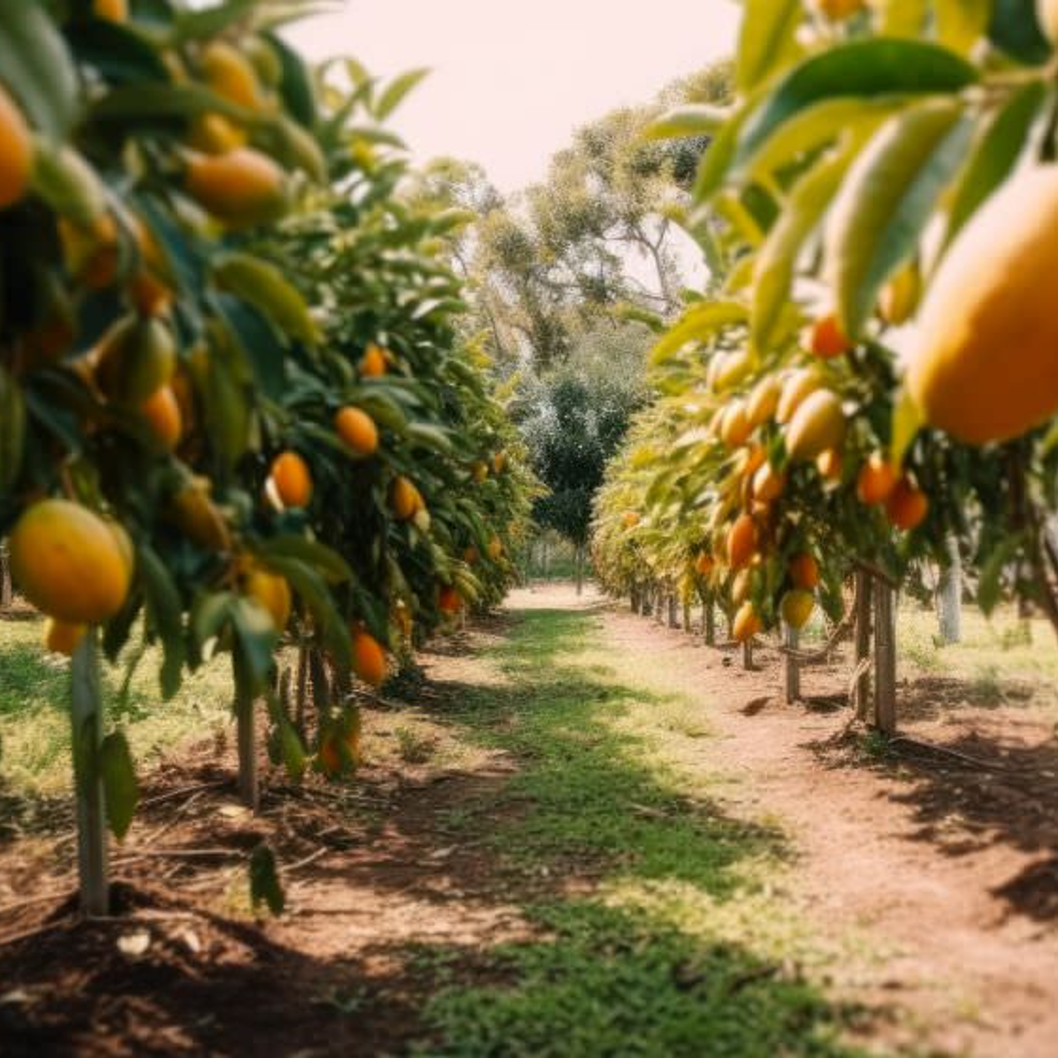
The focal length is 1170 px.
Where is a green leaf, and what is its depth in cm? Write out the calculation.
Location: (854, 82)
Edge pixels: (750, 114), (962, 59)
Size in pixels = √((962 - 750)² + (114 - 59)²) = 219 px
True size ≈ 11.0 cm
Depth = focal length · true size / size in pixels = 1170 · 11.0 / 219 = 58.8 cm
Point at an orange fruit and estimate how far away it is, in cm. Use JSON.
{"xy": [1024, 307], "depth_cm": 51.5}
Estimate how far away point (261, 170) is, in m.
0.862
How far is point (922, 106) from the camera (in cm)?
59.9
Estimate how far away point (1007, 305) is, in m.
0.517
